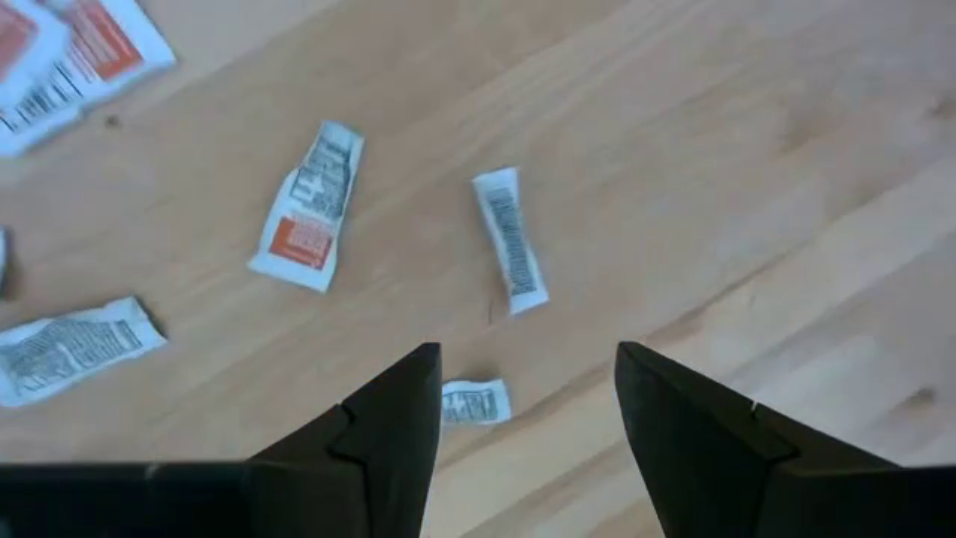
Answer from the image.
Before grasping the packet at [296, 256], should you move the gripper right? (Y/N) N.
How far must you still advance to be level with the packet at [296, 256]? Something like 7.7cm.
